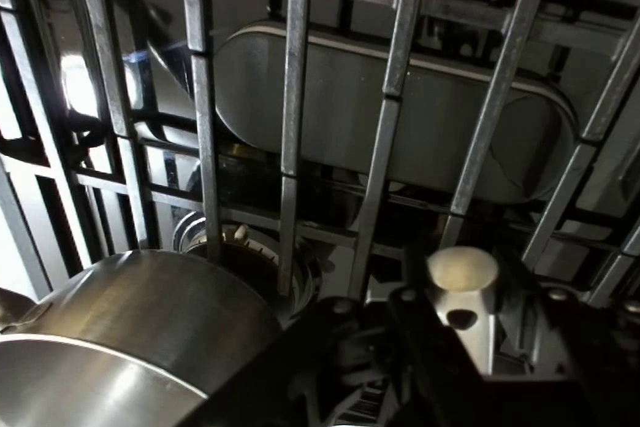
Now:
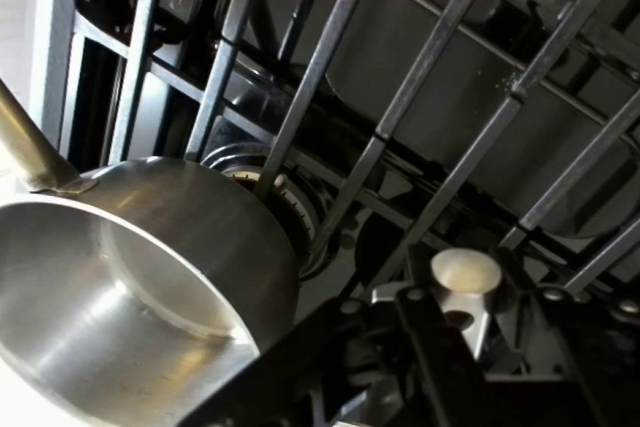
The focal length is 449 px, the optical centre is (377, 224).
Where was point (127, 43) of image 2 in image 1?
[48, 165]
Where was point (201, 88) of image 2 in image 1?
[124, 182]
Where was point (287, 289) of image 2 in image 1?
[263, 339]
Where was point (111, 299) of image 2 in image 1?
[132, 386]
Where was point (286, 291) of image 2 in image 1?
[263, 340]
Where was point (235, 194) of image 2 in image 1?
[187, 270]
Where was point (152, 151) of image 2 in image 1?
[127, 242]
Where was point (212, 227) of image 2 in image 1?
[162, 312]
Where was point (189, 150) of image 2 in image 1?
[140, 239]
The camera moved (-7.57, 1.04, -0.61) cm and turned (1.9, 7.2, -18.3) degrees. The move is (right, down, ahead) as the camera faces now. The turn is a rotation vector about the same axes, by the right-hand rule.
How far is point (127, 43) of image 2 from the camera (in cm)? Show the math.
In image 1: (48, 165)
Lens distortion: small
Corrected for the turn = (48, 165) rotated by (-1.9, -7.2, 18.3) degrees = (-6, 55)
Disparity in x = -6 - 127 = -133 px
Pixels from centre = -6 - 377 = -383 px
Depth = (focal length * move right - pixels from centre * move ahead) / disparity = (449 * (-7.57) - (-383) * (-0.61)) / (-133) = (-3398.93 - 233.63) / (-133) = -3632.56 / (-133) = 27.3 cm
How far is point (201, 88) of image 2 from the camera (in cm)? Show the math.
In image 1: (124, 182)
Lens distortion: small
Corrected for the turn = (124, 182) rotated by (-1.9, -7.2, 18.3) degrees = (73, 102)
Disparity in x = 73 - 201 = -128 px
Pixels from centre = 73 - 377 = -304 px
Depth = (focal length * move right - pixels from centre * move ahead) / disparity = (449 * (-7.57) - (-304) * (-0.61)) / (-128) = (-3398.93 - 185.44) / (-128) = -3584.37 / (-128) = 28.0 cm
